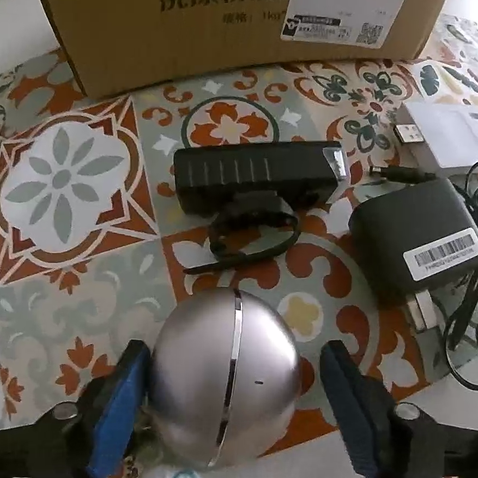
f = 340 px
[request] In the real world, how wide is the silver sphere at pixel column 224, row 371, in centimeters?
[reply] About 5.0 centimeters.
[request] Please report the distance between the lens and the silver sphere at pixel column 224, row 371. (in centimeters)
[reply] About 9.9 centimeters.
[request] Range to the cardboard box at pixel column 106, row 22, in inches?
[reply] About 4.8 inches.
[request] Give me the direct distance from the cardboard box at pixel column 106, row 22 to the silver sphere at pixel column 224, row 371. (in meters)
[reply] About 0.162 meters.
